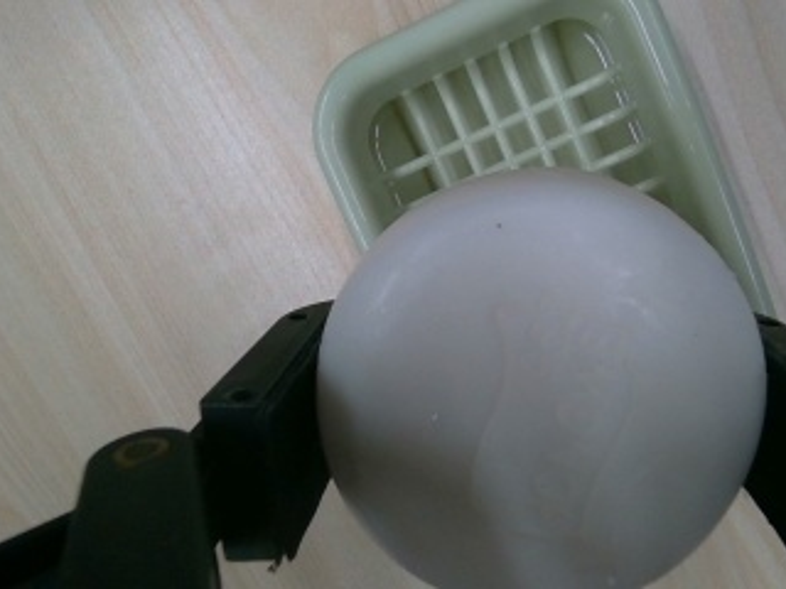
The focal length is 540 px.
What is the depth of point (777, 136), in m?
0.148
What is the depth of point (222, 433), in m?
0.066
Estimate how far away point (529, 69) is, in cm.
13.2
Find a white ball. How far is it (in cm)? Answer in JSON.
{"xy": [541, 361], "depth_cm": 6.7}
